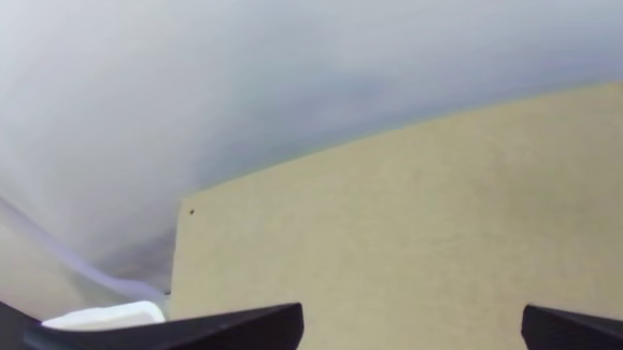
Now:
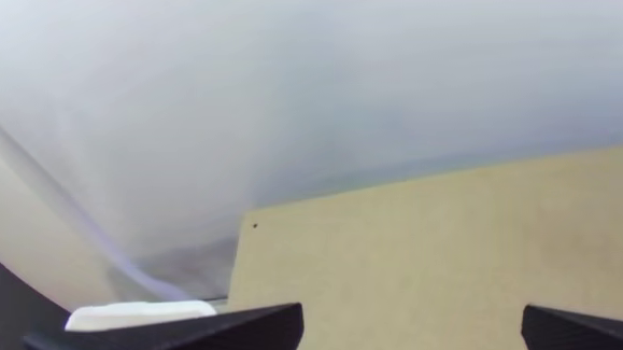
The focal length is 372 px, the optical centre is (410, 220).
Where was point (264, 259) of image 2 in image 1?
[203, 249]
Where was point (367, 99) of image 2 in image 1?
[299, 59]
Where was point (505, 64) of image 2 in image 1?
[455, 4]
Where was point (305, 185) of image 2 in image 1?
[246, 162]
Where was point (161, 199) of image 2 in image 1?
[105, 195]
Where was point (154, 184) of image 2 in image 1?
[94, 181]
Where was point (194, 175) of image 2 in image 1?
[131, 165]
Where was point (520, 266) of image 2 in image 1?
[485, 237]
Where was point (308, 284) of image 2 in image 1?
[248, 275]
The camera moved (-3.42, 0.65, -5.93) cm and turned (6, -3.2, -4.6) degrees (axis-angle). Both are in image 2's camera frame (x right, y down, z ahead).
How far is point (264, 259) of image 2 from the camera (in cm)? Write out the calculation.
Match in image 1: (203, 249)
Lens distortion: too large to triangulate
Depth by eye ~ 45.2 cm
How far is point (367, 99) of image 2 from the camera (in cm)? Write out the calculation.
Match in image 1: (299, 59)
Lens distortion: too large to triangulate
Depth by eye ~ 46.2 cm
